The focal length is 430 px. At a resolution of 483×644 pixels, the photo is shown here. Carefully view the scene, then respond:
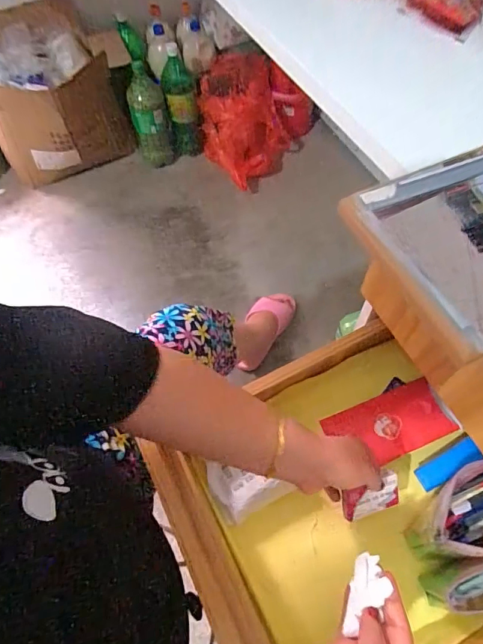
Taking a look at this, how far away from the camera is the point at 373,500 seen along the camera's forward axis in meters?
0.468

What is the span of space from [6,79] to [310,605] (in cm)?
139.2

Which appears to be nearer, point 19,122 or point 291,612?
point 291,612

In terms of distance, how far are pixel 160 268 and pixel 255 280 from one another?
277mm

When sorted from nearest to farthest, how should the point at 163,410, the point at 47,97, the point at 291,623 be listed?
the point at 163,410, the point at 291,623, the point at 47,97

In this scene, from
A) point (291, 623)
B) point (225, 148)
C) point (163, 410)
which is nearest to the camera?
point (163, 410)

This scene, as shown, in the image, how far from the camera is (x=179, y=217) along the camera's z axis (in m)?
1.332

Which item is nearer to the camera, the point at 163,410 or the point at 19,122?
the point at 163,410

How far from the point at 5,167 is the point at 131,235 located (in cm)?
43.7

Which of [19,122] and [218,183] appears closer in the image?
[19,122]

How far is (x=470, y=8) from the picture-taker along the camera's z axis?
0.461 m

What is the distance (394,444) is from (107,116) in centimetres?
114.7

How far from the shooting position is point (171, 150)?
134.7 cm

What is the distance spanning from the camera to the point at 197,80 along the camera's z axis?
1.245m

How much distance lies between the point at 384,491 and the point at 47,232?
1209 mm

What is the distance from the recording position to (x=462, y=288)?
0.902 ft

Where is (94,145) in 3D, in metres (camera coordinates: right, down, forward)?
(-0.413, -0.505, 1.265)

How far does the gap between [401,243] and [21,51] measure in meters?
1.311

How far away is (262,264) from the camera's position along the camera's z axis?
4.080 ft

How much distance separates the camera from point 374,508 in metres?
0.470

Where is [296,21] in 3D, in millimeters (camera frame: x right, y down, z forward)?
(141, -745, 1058)

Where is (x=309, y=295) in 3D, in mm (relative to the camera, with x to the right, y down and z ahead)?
(191, -74, 1162)

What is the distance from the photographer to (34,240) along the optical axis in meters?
1.302
